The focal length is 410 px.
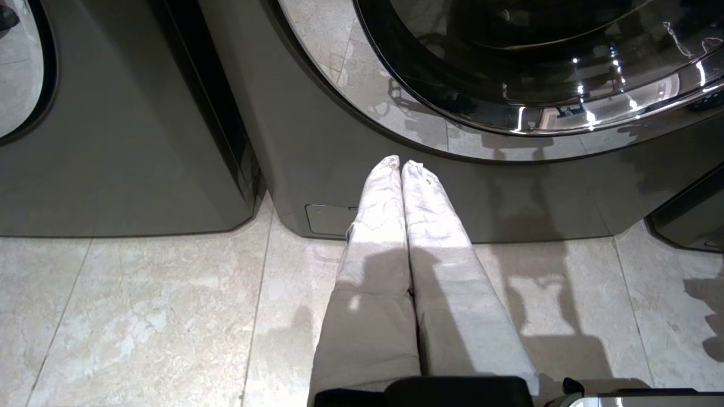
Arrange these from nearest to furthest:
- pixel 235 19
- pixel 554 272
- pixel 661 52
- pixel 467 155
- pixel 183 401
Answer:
pixel 235 19 < pixel 661 52 < pixel 467 155 < pixel 183 401 < pixel 554 272

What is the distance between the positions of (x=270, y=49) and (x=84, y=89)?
0.223m

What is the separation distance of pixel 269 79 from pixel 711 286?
0.866 m

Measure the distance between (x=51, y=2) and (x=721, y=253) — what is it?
1.089 metres

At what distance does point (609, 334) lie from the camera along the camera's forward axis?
0.714 meters

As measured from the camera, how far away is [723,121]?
46.9 centimetres

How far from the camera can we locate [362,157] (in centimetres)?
52.9

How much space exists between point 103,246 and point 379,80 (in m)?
0.675

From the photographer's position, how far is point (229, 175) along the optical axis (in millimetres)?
654

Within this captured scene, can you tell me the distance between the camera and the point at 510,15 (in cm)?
36.4

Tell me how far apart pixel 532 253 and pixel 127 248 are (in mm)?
775

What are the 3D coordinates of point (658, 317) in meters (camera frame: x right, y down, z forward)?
(0.529, 0.203, 0.730)

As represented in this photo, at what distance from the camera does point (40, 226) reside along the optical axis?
73.2 cm

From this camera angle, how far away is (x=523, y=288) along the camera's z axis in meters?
0.754

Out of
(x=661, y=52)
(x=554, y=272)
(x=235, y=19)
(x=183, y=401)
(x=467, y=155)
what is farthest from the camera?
(x=554, y=272)

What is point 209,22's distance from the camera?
14.81 inches

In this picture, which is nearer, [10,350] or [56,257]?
[10,350]

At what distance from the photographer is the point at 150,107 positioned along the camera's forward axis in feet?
1.544

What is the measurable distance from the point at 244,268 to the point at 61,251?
357mm

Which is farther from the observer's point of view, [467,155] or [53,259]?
[53,259]

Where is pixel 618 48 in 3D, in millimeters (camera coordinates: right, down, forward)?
(248, -150, 394)

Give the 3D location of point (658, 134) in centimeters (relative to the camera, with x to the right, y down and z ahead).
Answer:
(34.2, -7.9, 46.9)
